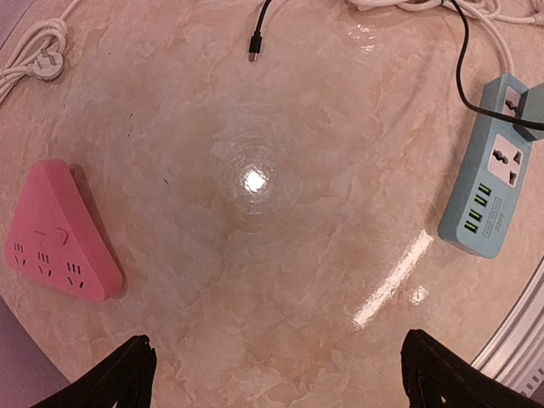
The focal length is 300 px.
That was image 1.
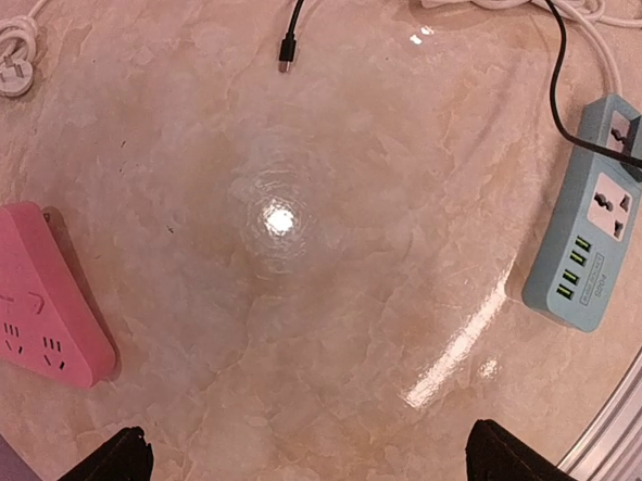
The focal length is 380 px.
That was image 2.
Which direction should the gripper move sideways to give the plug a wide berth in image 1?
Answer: right
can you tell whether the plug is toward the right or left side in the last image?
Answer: left
